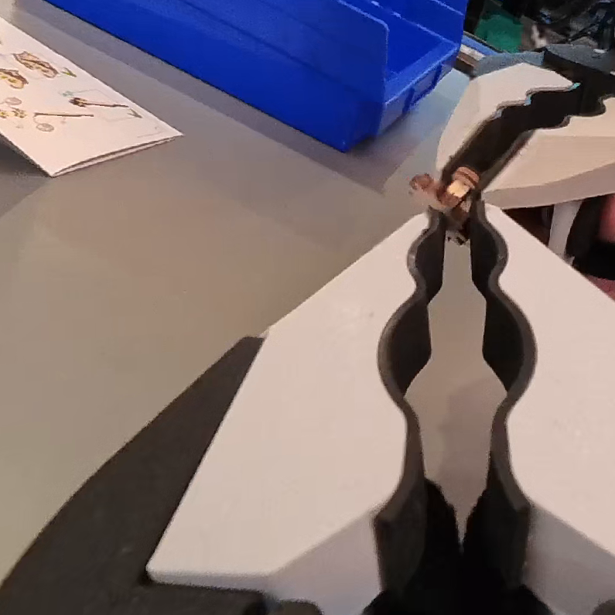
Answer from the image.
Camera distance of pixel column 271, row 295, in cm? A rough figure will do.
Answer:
Estimated at 33 cm.
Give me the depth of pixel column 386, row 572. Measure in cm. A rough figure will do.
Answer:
Roughly 7 cm from the viewpoint.
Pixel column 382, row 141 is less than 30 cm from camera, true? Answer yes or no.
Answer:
no
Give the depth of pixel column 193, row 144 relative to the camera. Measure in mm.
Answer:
Looks like 415 mm.
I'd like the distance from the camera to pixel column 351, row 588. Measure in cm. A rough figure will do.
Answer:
It's 7 cm away.
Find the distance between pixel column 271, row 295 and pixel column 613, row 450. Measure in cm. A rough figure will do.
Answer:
Roughly 27 cm in a straight line.
